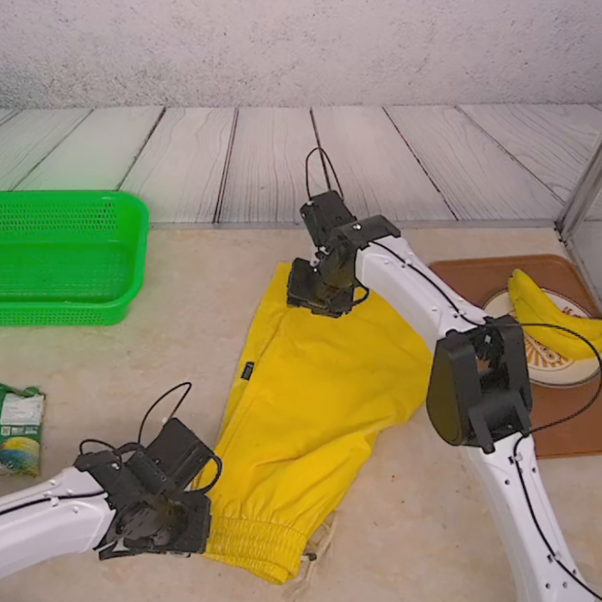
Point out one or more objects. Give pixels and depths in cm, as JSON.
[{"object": "green snack packet", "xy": [0, 430], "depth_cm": 93.7}]
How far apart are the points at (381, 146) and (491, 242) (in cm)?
28.6
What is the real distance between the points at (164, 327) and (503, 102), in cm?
67.5
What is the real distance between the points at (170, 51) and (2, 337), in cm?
53.8
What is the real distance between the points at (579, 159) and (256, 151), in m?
0.58
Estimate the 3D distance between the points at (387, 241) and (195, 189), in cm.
49.1
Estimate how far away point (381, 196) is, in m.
1.23
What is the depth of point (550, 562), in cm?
66.1
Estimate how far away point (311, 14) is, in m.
0.96
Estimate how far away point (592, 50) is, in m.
1.00
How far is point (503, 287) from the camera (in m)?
1.10
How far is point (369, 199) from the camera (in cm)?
122.9
